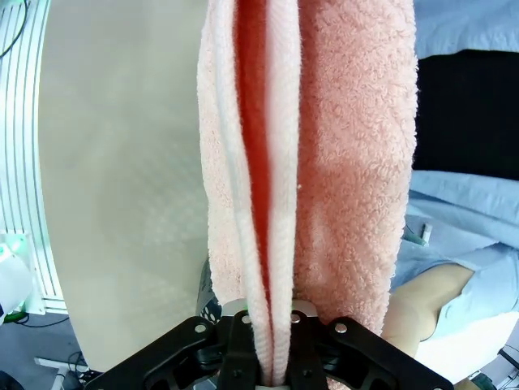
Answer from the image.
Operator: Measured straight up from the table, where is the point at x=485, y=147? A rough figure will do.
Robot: 25 centimeters.
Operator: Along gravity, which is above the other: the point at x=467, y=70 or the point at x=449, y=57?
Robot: The point at x=467, y=70.
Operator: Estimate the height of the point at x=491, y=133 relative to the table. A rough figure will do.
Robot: 26 centimeters.
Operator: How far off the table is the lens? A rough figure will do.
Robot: 49 centimeters.
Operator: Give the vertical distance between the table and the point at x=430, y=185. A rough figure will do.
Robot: 18 centimeters.
